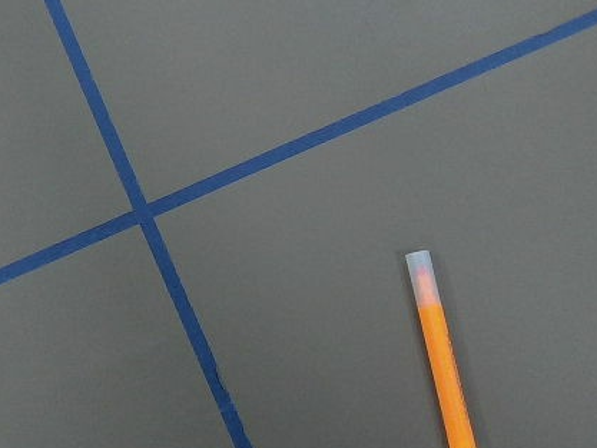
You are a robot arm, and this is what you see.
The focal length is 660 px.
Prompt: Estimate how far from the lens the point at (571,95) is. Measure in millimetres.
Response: 471

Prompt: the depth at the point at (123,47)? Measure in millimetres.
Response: 454

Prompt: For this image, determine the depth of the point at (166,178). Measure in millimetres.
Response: 442

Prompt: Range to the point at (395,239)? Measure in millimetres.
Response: 447

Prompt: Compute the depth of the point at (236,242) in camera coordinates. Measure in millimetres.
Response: 439

